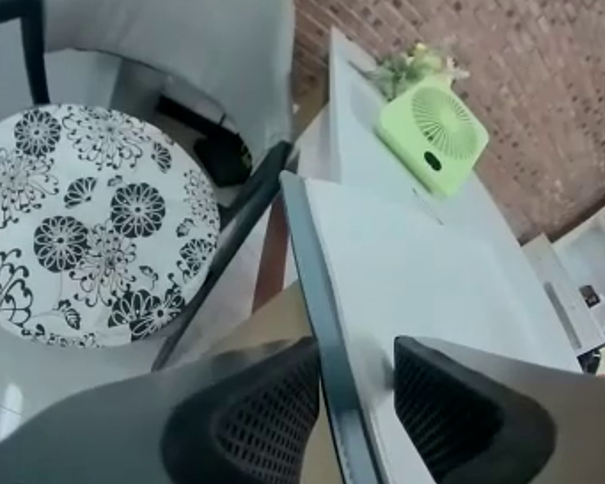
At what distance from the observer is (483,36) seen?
31.36 inches

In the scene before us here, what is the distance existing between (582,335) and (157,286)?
2788 millimetres

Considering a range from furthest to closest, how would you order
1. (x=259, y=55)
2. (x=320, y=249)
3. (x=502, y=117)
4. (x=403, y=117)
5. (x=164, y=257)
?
(x=502, y=117), (x=259, y=55), (x=164, y=257), (x=403, y=117), (x=320, y=249)

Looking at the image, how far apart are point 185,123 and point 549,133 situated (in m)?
2.08

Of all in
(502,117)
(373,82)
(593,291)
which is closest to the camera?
(373,82)

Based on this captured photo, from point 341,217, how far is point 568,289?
2.62 m

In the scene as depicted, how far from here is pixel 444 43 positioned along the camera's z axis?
0.41m

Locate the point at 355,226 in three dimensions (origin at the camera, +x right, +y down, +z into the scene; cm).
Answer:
(2.8, -0.8, 14.0)

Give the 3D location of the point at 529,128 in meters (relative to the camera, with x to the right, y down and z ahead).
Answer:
(1.324, -0.652, 1.135)

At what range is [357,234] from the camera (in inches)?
5.43

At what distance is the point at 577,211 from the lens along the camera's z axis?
171.6cm

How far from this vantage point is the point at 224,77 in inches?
18.34

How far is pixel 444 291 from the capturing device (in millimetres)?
150

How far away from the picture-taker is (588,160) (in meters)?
1.26

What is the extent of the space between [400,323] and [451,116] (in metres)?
0.32

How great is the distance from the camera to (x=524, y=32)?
0.73 meters

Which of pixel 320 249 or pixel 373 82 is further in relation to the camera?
pixel 373 82

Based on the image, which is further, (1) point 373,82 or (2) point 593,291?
(2) point 593,291

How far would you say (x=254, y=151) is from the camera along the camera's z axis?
468mm

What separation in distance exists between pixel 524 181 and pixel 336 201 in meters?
2.07

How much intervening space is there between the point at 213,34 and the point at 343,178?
1.507 ft

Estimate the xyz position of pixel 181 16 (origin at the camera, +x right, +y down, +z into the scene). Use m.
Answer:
(-0.243, -0.404, 0.386)
